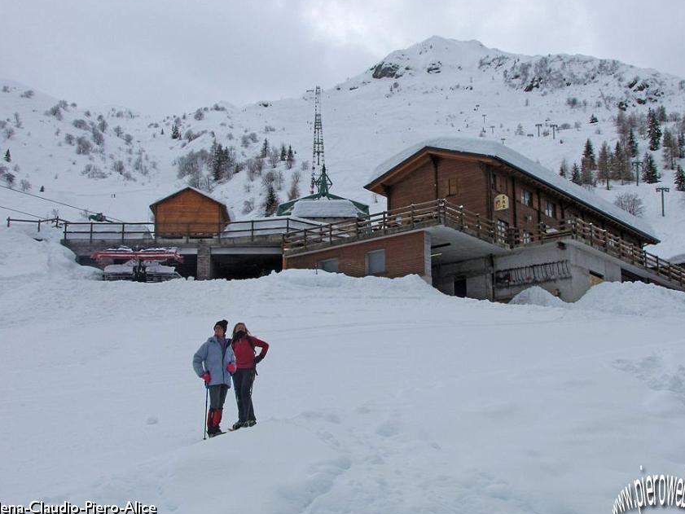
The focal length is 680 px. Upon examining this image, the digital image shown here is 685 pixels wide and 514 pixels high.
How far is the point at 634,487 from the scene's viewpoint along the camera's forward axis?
21.3ft

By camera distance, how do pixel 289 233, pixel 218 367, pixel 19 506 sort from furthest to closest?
pixel 289 233
pixel 218 367
pixel 19 506

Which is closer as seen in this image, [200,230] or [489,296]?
[489,296]

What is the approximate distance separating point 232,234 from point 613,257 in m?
17.7

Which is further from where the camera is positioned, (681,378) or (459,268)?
(459,268)

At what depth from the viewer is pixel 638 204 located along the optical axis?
7035 centimetres

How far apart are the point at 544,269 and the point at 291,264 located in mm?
10734

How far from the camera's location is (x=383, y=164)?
107ft

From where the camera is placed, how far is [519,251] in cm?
2814

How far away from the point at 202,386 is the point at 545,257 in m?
18.8

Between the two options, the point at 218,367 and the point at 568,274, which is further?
the point at 568,274

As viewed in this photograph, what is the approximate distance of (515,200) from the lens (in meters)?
30.6

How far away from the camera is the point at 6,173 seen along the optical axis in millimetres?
75786

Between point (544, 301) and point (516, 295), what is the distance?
1.73 meters

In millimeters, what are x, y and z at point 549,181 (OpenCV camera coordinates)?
(9752, -3572, 32092)

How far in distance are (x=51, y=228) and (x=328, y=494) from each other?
104 ft

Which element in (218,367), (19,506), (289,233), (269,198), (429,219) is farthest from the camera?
(269,198)

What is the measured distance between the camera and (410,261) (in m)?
26.2

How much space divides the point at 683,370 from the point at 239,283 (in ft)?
53.4

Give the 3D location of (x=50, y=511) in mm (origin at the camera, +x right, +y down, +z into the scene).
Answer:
(-2491, 2171, 5919)

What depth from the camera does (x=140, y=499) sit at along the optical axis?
235 inches

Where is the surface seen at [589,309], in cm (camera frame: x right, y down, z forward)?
(885, 187, 2444)

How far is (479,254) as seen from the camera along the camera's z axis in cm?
2882
